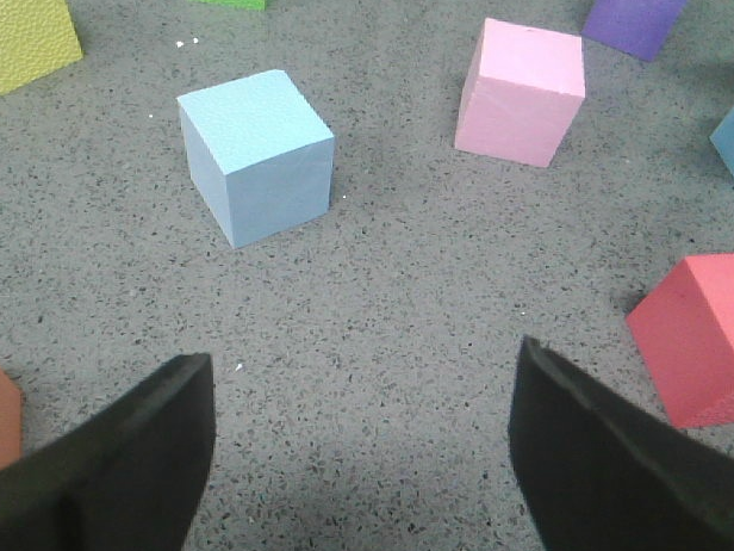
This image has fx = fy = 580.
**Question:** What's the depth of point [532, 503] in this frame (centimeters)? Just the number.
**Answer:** 10.7

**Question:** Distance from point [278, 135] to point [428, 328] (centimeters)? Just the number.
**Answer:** 12.5

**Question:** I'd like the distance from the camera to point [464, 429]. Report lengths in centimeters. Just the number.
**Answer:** 27.9

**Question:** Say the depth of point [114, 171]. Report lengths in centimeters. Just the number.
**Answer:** 34.0

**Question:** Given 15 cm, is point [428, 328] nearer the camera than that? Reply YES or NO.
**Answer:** NO

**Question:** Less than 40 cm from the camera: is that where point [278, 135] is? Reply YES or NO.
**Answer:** YES

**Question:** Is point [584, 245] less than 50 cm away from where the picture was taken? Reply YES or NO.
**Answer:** YES

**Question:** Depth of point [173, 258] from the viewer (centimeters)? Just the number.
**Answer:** 31.2

